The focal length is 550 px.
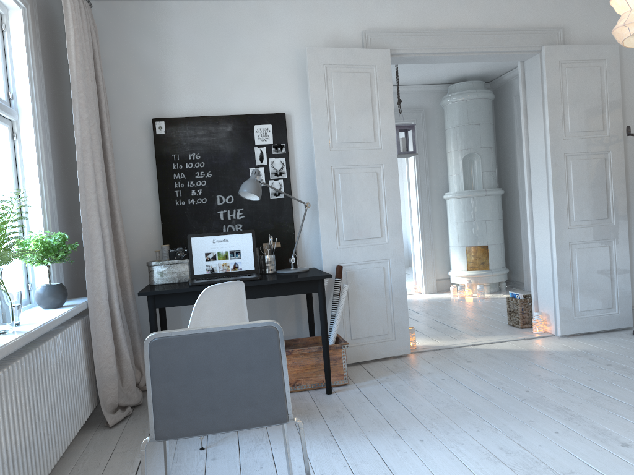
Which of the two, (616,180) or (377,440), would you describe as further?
(616,180)

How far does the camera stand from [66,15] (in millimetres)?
2979

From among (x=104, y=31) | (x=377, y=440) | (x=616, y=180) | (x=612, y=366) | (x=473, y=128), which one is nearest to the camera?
(x=377, y=440)

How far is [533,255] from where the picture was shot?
15.7 feet

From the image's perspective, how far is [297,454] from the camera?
102 inches

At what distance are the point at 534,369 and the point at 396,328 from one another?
40.1 inches

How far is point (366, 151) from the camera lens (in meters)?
4.09

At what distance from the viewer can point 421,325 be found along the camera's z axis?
5.39 m

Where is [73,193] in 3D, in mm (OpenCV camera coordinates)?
(-1629, -359, 3670)

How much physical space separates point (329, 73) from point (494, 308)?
337cm

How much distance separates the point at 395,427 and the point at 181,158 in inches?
92.2

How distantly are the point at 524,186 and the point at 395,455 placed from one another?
17.2ft

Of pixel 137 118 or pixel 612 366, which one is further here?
pixel 137 118

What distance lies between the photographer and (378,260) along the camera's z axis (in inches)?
163

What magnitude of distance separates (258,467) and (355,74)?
2815mm

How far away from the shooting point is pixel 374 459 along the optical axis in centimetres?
248

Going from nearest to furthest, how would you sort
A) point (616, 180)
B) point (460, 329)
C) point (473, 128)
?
point (616, 180), point (460, 329), point (473, 128)

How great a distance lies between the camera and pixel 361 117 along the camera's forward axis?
13.4 feet

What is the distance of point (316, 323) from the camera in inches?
165

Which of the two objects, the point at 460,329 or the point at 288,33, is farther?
the point at 460,329

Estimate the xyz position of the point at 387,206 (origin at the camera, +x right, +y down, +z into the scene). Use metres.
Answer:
(0.53, -0.31, 4.16)

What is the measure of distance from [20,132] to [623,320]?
4599 millimetres

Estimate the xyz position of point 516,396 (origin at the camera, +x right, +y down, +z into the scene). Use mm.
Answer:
(1153, 859, 3169)
